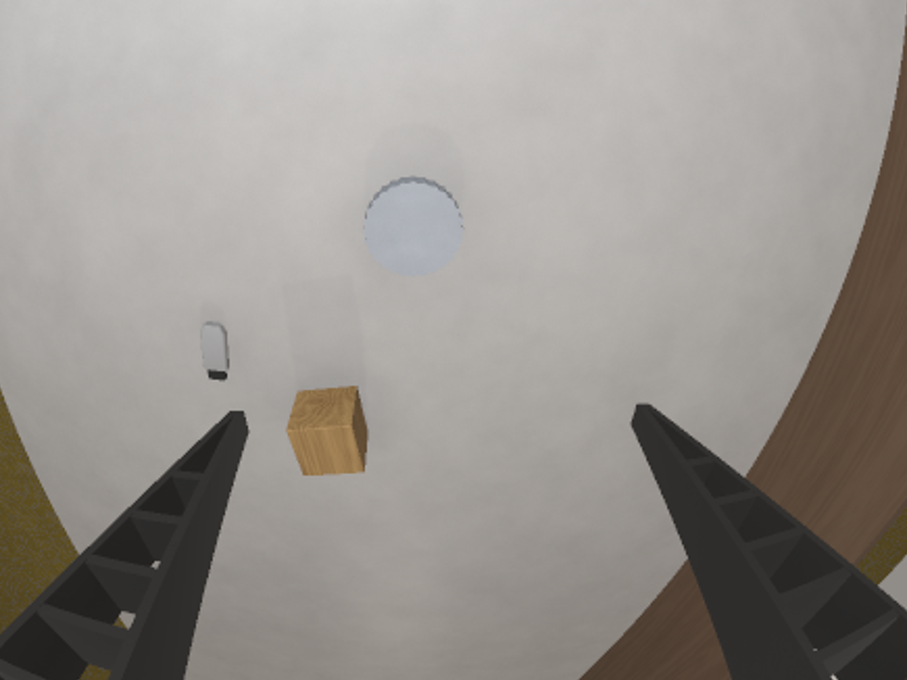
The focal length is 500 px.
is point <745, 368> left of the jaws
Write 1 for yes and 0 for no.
0

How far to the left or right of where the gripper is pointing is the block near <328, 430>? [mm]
61 millimeters to the left

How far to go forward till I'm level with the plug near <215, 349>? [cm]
about 17.6 centimeters

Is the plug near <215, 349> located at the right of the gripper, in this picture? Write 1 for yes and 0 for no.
0

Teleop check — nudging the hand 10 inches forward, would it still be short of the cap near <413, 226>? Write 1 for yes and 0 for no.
0

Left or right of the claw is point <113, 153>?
left

